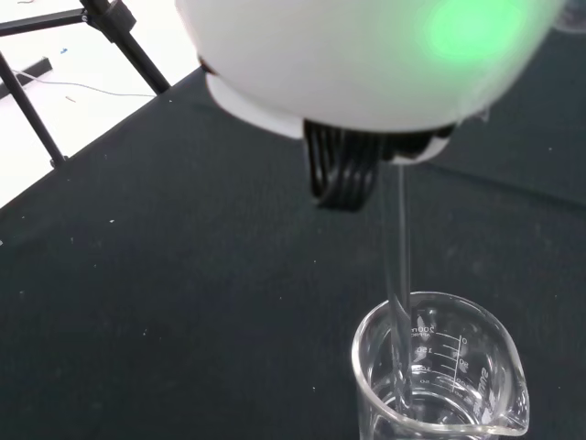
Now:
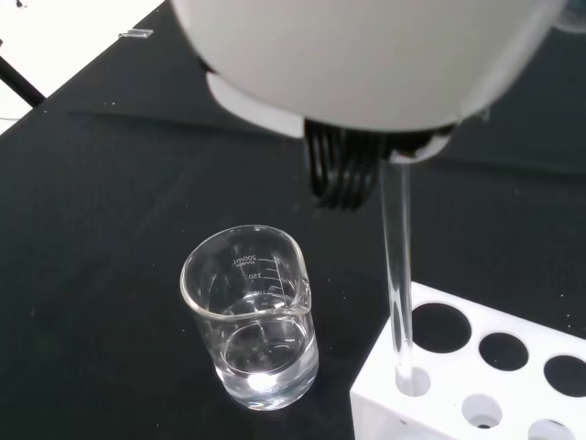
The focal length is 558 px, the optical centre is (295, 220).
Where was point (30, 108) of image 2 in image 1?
[154, 95]
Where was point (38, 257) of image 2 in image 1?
[154, 267]
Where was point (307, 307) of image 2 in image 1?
[522, 426]
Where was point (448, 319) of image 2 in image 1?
out of view
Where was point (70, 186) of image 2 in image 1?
[191, 190]
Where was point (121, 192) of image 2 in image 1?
[246, 205]
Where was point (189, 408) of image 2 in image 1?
out of view
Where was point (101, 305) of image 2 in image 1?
[220, 338]
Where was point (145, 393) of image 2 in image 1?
out of view
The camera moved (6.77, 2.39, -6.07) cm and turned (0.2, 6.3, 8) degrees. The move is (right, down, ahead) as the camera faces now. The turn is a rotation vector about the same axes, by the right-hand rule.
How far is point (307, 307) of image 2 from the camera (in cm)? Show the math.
Match in image 1: (522, 426)
Lens distortion: small
Corrected for the turn = (522, 426) rotated by (-0.2, -6.3, -8) degrees = (479, 392)
Parallax in x = 479 - 307 = 172 px
Pixels from centre = 479 - 295 = 184 px
Depth = (focal length · move right - pixels from centre · move ahead) / parallax = (558 · 6.77 - 184 · (-6.07)) / 172 = (3777.66 - (-1116.88)) / 172 = 4894.54 / 172 = 28.5 cm
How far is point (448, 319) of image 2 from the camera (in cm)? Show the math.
Match in image 1: out of view, so can't triangulate
Depth by eye ≈ 27.8 cm
